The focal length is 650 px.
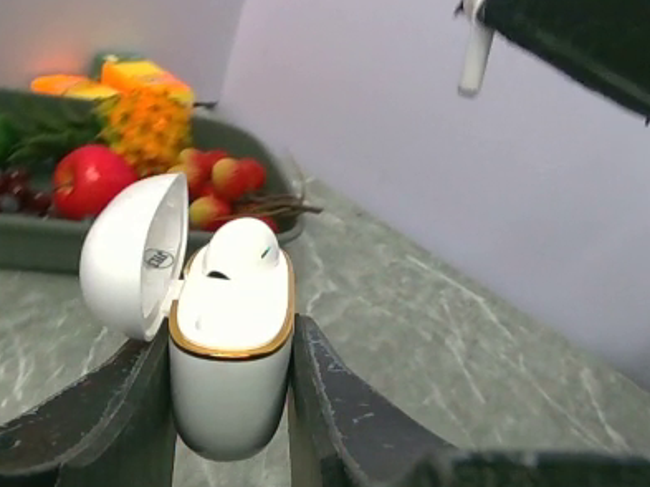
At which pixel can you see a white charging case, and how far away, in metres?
[230,383], 0.110 metres

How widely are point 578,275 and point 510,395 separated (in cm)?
20.8

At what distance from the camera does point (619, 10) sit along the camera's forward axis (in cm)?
15.5

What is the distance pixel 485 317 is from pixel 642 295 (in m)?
0.17

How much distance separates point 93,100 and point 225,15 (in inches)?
11.51

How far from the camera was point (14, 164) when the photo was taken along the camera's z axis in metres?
0.59

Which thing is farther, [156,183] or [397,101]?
[397,101]

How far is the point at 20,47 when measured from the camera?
2.353 ft

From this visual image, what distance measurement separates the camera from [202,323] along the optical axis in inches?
4.46

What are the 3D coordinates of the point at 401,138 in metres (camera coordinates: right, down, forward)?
(0.095, -0.132, 0.833)

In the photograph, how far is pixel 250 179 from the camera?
0.64 metres

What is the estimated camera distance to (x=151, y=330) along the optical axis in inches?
4.59

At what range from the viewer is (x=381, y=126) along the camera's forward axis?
846mm

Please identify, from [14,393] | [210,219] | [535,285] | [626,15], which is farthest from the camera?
[535,285]

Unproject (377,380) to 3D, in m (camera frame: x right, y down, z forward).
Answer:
(0.045, 0.118, 0.567)

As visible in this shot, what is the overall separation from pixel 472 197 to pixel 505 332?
0.585 ft

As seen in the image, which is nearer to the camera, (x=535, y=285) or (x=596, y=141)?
(x=596, y=141)

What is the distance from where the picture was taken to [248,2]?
913 millimetres
